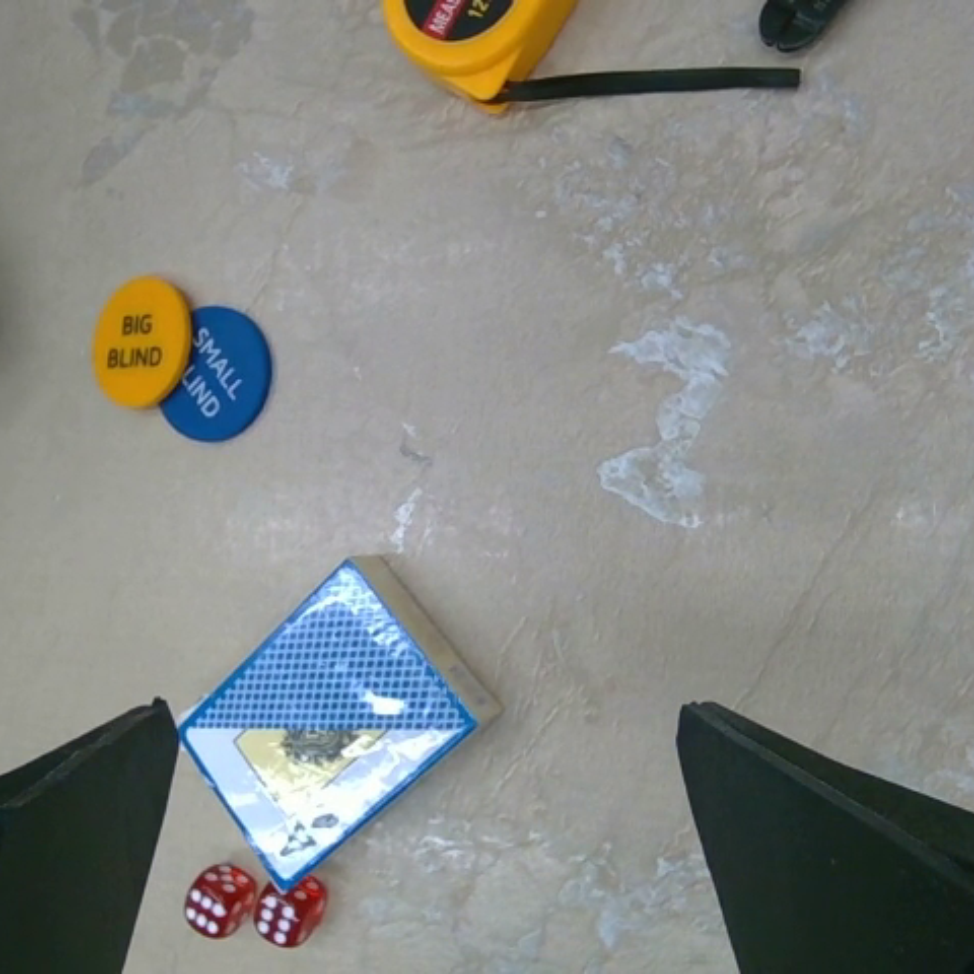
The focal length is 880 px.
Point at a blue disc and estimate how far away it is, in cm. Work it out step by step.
Location: (212, 406)
Opposite edges: (200, 439), (244, 315)
Apparent size = sqrt((244 - 200)^2 + (439 - 315)^2) = 132 px
Real size ≈ 4.7 cm
Depth = focal length * real size / apparent size = 880 * 4.7 / 132 = 31.3 cm
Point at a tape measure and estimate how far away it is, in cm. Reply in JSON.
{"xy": [469, 55], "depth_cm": 26.2}
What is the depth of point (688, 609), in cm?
25.5
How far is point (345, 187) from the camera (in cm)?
30.0
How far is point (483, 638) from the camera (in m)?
0.279
